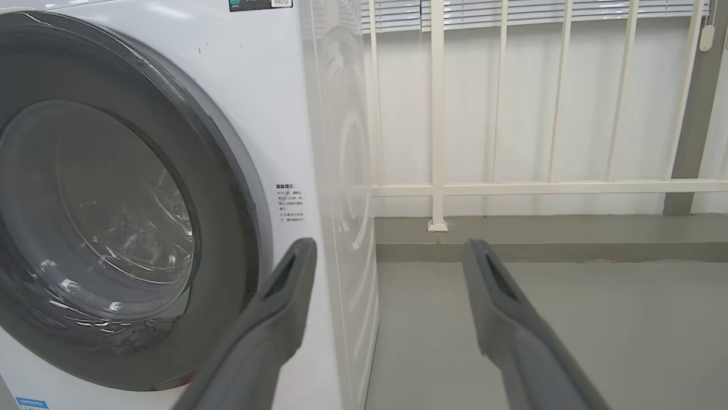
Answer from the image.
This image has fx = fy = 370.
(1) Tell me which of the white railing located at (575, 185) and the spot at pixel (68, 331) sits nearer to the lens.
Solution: That's the spot at pixel (68, 331).
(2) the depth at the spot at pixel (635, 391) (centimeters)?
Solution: The camera is 72.1cm from the spot at pixel (635, 391).
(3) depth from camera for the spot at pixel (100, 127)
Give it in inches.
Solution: Roughly 19.2in.
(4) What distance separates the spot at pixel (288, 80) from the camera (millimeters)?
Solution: The depth is 405mm.
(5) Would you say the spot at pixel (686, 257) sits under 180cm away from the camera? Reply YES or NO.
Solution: YES
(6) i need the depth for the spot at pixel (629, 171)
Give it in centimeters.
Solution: I'd estimate 133.1cm.
